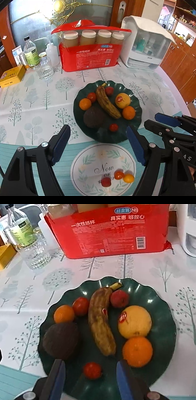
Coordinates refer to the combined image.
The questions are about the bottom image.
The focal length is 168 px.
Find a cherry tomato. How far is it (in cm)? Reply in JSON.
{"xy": [92, 370], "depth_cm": 24.6}
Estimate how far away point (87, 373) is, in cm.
24.9
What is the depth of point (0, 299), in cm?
44.1
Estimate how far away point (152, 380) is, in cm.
21.7
